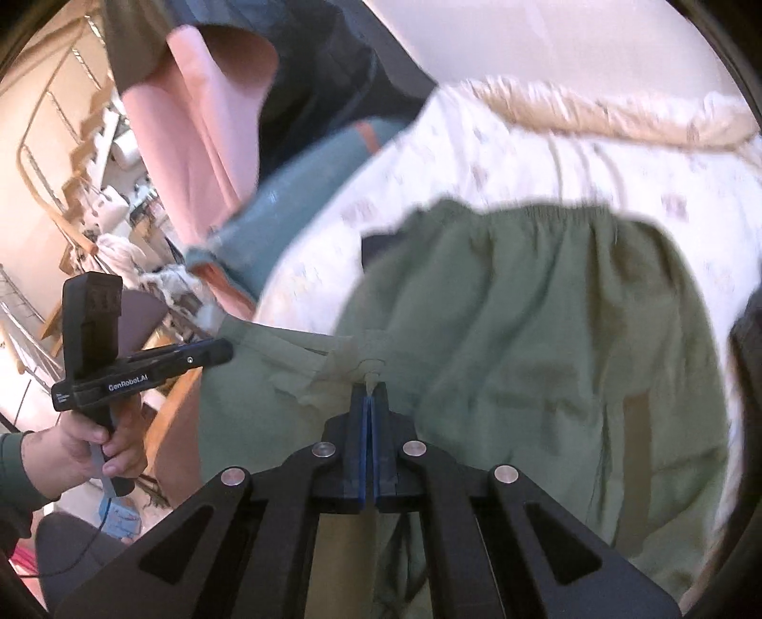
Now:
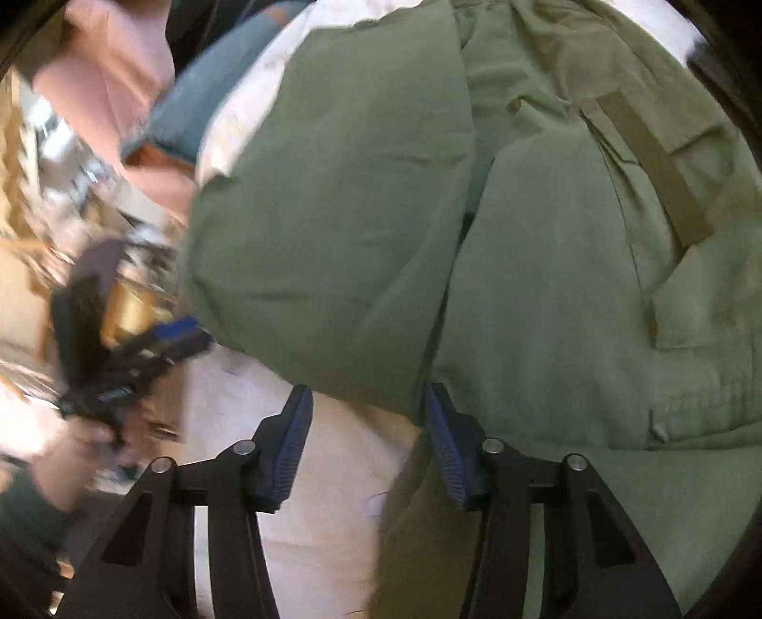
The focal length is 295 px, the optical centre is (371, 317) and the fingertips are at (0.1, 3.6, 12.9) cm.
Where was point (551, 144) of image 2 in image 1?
[559, 468]
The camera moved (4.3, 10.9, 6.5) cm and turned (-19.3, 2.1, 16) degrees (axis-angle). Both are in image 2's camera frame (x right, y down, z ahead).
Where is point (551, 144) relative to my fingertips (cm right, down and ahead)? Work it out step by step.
In image 1: (559, 468)
Lens distortion: too large to triangulate
Estimated depth ≈ 13.8 cm
Right of the camera ≈ 11.6 cm
Down from the camera ≈ -11.1 cm
From the fingertips = (right, down, depth) − fingertips = (11.6, -11.1, 13.8) − (0.1, 3.6, 12.9) = (11.5, -14.7, 0.9) cm
Between the fingers? no
